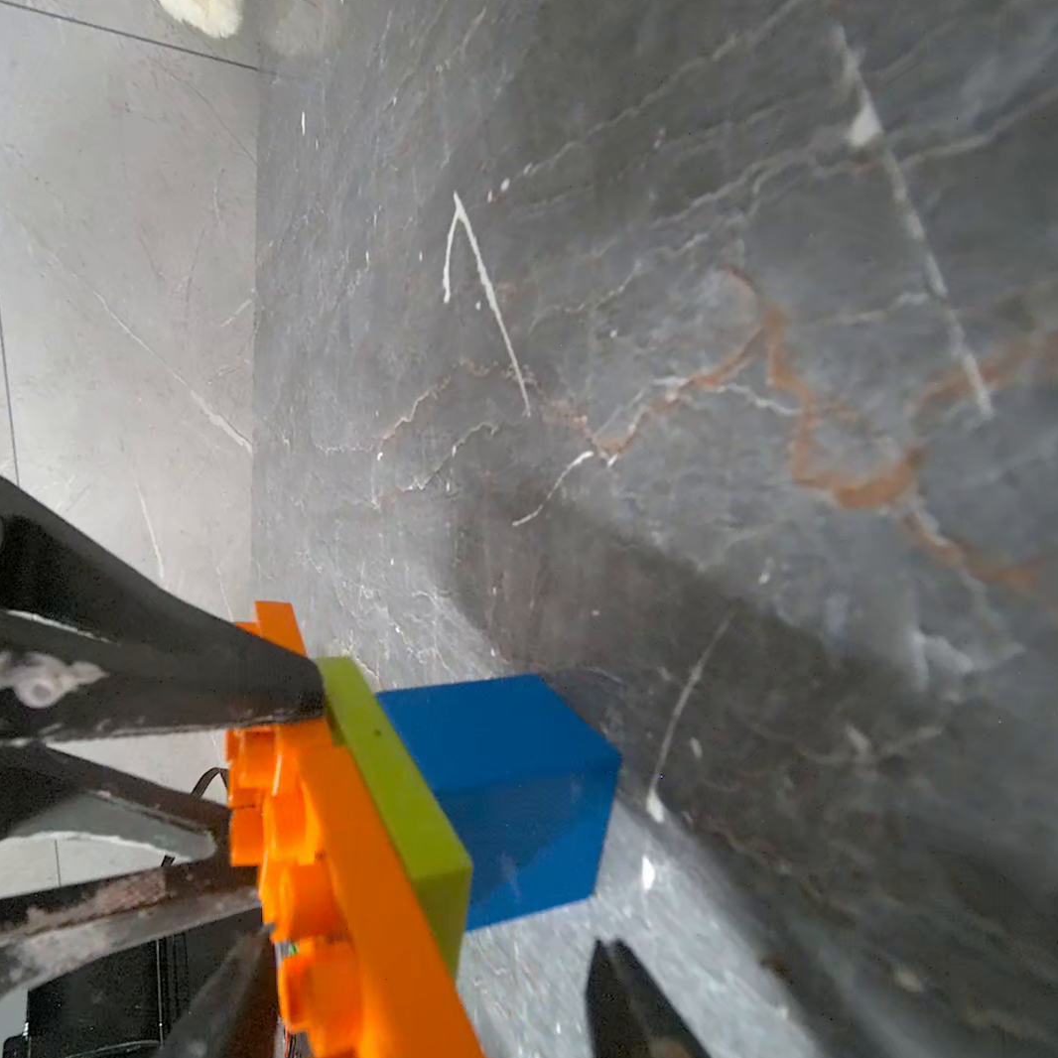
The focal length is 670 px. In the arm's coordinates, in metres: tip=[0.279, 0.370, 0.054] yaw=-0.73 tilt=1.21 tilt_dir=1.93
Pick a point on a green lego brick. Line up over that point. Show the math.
Green lego brick: at (425, 839)
Where the gripper would land: (686, 912)
Error right in the image ≈ -0.005 m
Error up in the image ≈ 0.017 m
Image right, in the arm's axes = (cos(yaw), sin(yaw)) = (cos(-0.73), sin(-0.73)) = (0.745, -0.667)
Image up, in the arm's axes = (-sin(yaw), cos(yaw)) = (0.667, 0.745)
Move = error right × image right + error up × image up = -0.005 × (0.745, -0.667) + 0.017 × (0.667, 0.745) = (0.008, 0.016) m
Goal = tip + move = (0.279, 0.370) + (0.008, 0.016) = (0.287, 0.386) m
Distance to move = √(0.008² + 0.016²) = 0.018 m
Lined up before moving (within 0.02 m)? 0.018 < 0.02, so yes
